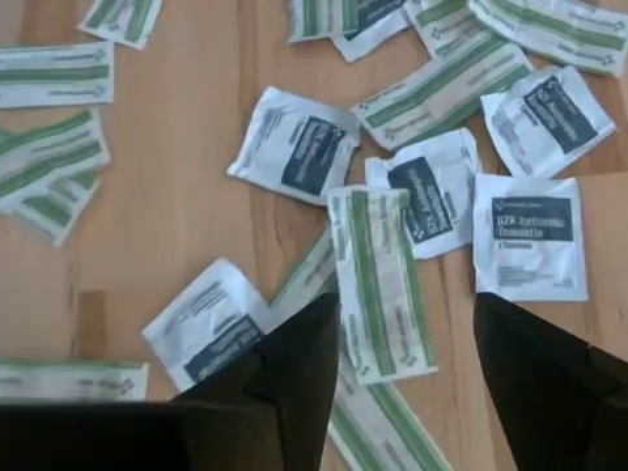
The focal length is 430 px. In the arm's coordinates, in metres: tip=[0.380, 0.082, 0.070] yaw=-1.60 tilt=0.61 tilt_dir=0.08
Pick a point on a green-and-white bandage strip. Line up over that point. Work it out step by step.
Green-and-white bandage strip: at (12, 77)
Spot straight below the gripper: (410, 322)
Offset right in the image ~ -0.198 m
Offset up in the image ~ 0.119 m
Image right, in the arm's axes = (cos(yaw), sin(yaw)) = (cos(-1.60), sin(-1.60)) = (-0.029, -1.000)
Image up, in the arm's axes = (-sin(yaw), cos(yaw)) = (1.000, -0.029)
Move = offset right * image right + offset up * image up = -0.198 * (-0.029, -1.000) + 0.119 * (1.000, -0.029) = (0.125, 0.195) m
Target = tip + move = (0.380, 0.082) + (0.125, 0.195) = (0.505, 0.277) m
Distance to move = sqrt(0.125**2 + 0.195**2) = 0.232 m
Lined up already (within 0.02 m)? 0.232 >= 0.02, so no
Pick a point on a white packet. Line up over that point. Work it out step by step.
White packet: at (302, 135)
Spot straight below the gripper: (410, 322)
Offset right in the image ~ -0.050 m
Offset up in the image ~ 0.087 m
Image right, in the arm's axes = (cos(yaw), sin(yaw)) = (cos(-1.60), sin(-1.60)) = (-0.029, -1.000)
Image up, in the arm's axes = (-sin(yaw), cos(yaw)) = (1.000, -0.029)
Move = offset right * image right + offset up * image up = -0.050 * (-0.029, -1.000) + 0.087 * (1.000, -0.029) = (0.088, 0.047) m
Target = tip + move = (0.380, 0.082) + (0.088, 0.047) = (0.468, 0.129) m
Distance to move = sqrt(0.088**2 + 0.047**2) = 0.100 m
Lined up already (within 0.02 m)? 0.100 >= 0.02, so no
